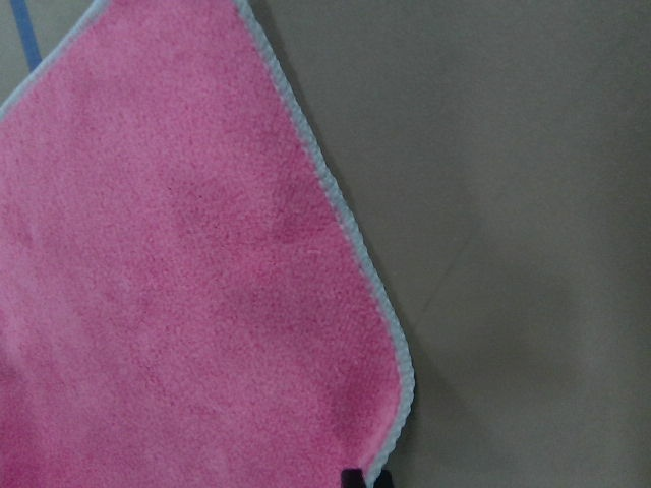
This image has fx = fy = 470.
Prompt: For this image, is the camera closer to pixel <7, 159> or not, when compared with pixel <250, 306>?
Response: nope

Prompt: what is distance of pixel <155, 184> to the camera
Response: 8.3 in

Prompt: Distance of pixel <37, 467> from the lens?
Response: 10.8 in

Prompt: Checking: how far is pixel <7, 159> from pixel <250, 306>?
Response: 6.6 in

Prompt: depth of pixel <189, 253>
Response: 8.2 in

